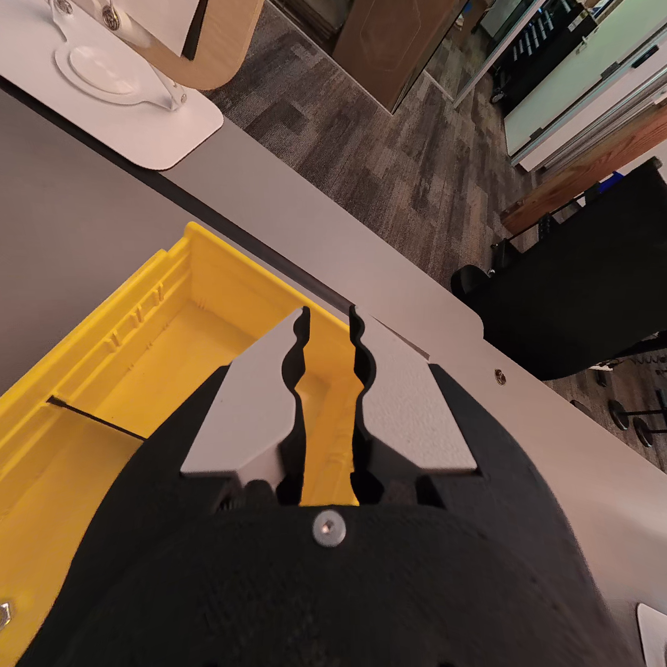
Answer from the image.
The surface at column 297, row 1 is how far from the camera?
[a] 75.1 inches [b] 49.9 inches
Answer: a
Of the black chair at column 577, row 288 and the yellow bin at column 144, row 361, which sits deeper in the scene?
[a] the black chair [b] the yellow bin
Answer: a
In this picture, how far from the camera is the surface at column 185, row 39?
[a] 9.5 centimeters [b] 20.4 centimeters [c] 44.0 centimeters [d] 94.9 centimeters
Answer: b
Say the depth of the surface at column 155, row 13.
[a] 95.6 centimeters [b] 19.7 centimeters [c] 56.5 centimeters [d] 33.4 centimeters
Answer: b
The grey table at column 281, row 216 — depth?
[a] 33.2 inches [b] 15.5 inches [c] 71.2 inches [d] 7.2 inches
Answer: b
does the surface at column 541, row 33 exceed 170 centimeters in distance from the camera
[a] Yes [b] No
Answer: a
